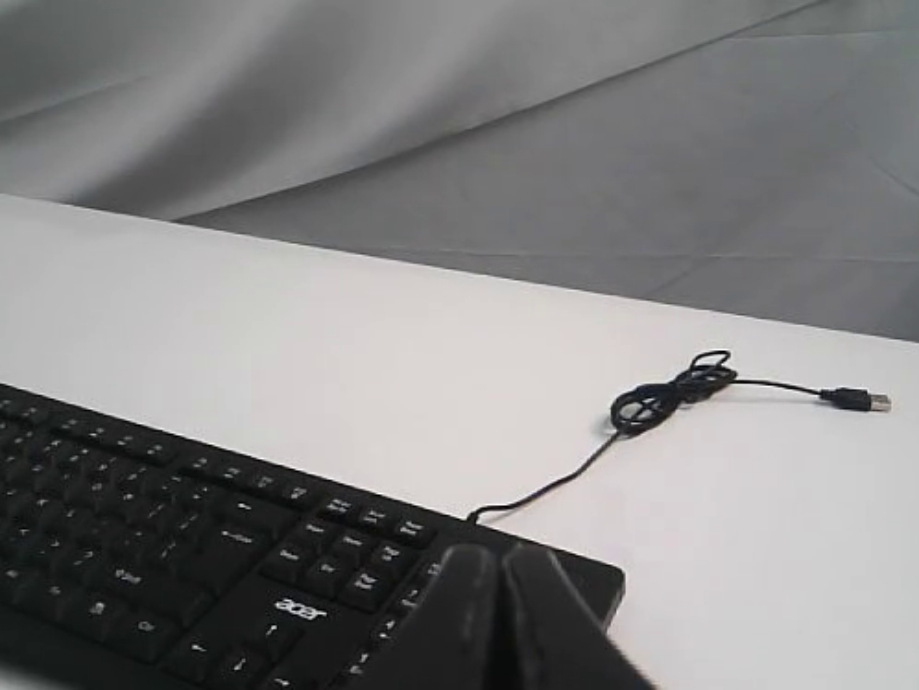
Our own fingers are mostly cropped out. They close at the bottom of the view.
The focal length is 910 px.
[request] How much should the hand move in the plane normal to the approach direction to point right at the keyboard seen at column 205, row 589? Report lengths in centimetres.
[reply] 11.4 centimetres to the left / 12.8 centimetres down.
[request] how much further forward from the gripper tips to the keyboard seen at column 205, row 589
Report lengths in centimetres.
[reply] 22.6 centimetres.
